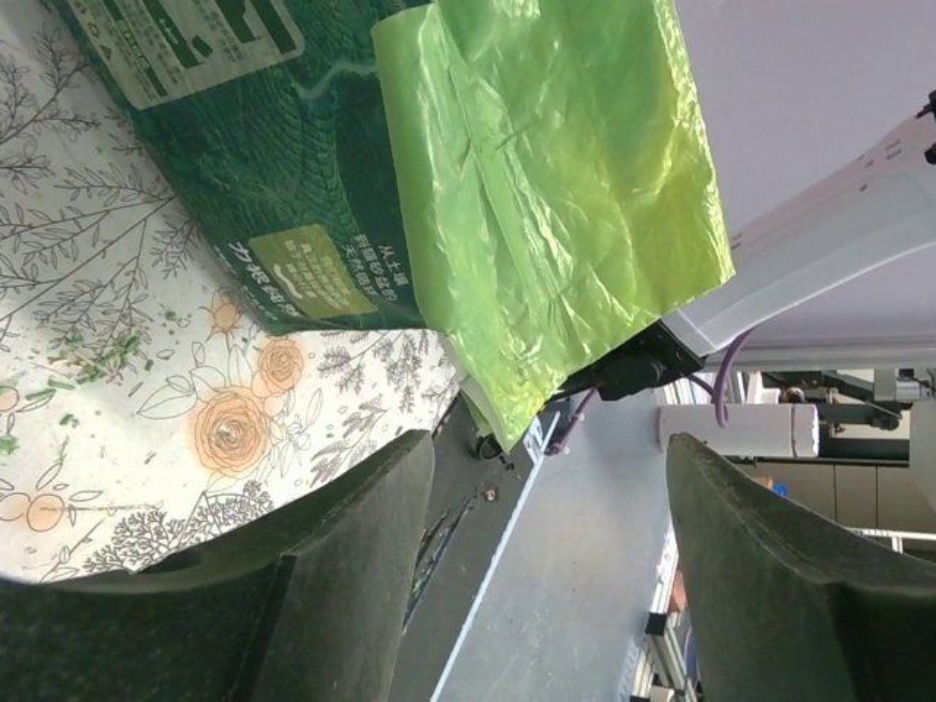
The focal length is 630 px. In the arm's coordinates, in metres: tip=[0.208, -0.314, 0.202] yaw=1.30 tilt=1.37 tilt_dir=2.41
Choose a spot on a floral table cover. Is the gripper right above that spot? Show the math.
Floral table cover: pixel (139, 423)
Where the gripper would land: (78, 450)
Gap right in the image: about 0.021 m
Gap up in the image: about 0.012 m
Image right, in the arm's axes = (cos(yaw), sin(yaw)) = (cos(1.30), sin(1.30)) = (0.267, 0.964)
Image up, in the arm's axes = (-sin(yaw), cos(yaw)) = (-0.964, 0.267)
Move = gap right * image right + gap up * image up = 0.021 * (0.267, 0.964) + 0.012 * (-0.964, 0.267) = (-0.006, 0.023) m
New position = tip + move = (0.208, -0.314) + (-0.006, 0.023) = (0.202, -0.291) m
Distance to move = sqrt((-0.006)^2 + 0.023^2) = 0.024 m
Lined up (within 0.02 m)? 0.024 >= 0.02, so no
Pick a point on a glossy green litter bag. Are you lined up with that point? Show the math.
Glossy green litter bag: pixel (562, 211)
Where the gripper would land: (78, 450)
Gap right in the image: about 0.032 m
Gap up in the image: about 0.072 m
Image right, in the arm's axes = (cos(yaw), sin(yaw)) = (cos(1.30), sin(1.30)) = (0.267, 0.964)
Image up, in the arm's axes = (-sin(yaw), cos(yaw)) = (-0.964, 0.267)
Move = gap right * image right + gap up * image up = 0.032 * (0.267, 0.964) + 0.072 * (-0.964, 0.267) = (-0.061, 0.050) m
New position = tip + move = (0.208, -0.314) + (-0.061, 0.050) = (0.147, -0.264) m
Distance to move = sqrt((-0.061)^2 + 0.050^2) = 0.079 m
Lined up (within 0.02 m)? 0.079 >= 0.02, so no
